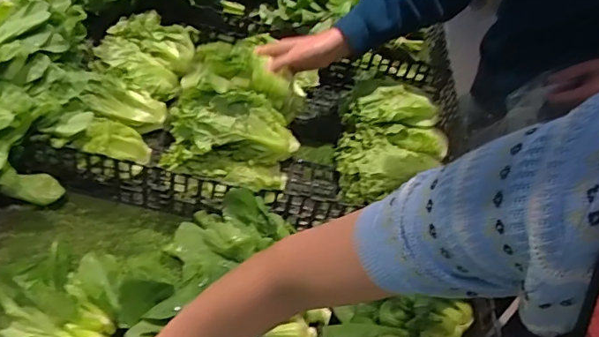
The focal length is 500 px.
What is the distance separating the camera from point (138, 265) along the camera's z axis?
2.376 ft

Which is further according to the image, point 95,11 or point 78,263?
point 95,11

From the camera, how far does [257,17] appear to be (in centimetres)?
115.4

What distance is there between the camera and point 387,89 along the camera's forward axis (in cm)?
99.9

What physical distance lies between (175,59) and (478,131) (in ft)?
2.08

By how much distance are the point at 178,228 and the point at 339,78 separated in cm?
56.1

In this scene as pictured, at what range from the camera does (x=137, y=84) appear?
0.93 m

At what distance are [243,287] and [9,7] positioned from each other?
76.0 cm

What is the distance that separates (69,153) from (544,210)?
705 mm

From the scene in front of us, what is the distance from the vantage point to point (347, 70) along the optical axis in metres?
1.14

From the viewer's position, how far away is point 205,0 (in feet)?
3.67

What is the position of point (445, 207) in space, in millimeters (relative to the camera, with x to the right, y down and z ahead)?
(91, 24, 307)

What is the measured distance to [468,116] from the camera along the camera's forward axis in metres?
1.02

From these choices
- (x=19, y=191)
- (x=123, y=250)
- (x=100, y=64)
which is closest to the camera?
(x=19, y=191)

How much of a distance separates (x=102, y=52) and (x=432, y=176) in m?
0.83

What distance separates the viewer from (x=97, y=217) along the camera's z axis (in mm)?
821

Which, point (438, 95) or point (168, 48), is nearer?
point (168, 48)

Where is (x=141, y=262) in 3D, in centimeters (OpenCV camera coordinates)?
(-23.5, 14.0, 73.7)

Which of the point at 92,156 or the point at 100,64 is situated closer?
the point at 92,156

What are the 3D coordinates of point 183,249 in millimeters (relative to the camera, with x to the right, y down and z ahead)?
(-183, 127, 778)

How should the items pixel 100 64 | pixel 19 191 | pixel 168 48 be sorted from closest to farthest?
pixel 19 191, pixel 100 64, pixel 168 48

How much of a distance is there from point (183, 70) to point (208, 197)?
0.38 metres

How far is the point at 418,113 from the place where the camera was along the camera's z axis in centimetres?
100.8
